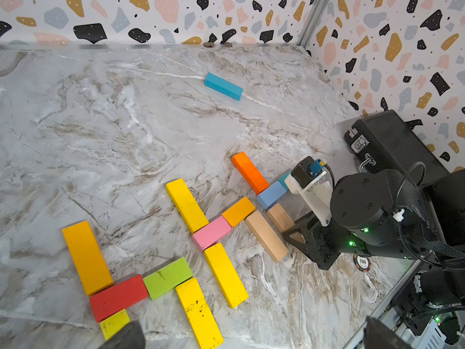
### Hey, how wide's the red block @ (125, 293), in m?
About 0.030 m

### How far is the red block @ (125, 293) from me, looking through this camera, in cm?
About 28.2 cm

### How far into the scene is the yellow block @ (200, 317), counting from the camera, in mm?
About 299 mm

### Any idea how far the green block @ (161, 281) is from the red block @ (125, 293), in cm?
About 4.3 cm

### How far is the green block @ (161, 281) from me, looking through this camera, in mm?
About 303 mm

